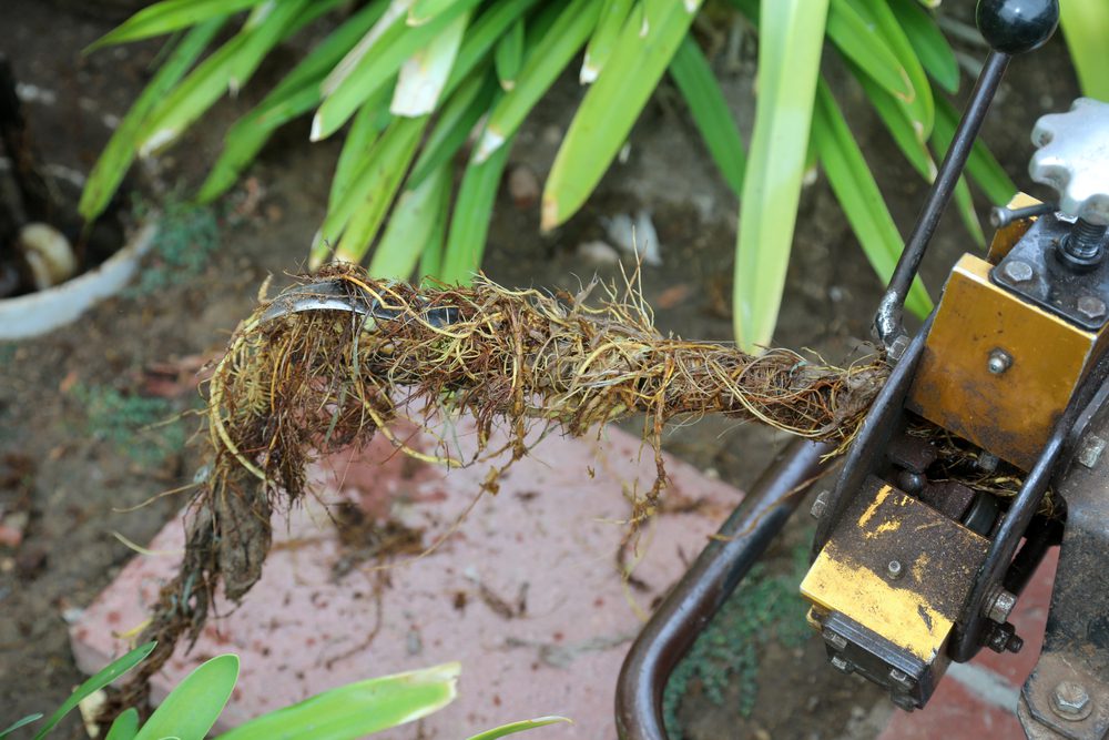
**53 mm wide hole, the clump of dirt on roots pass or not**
Nope

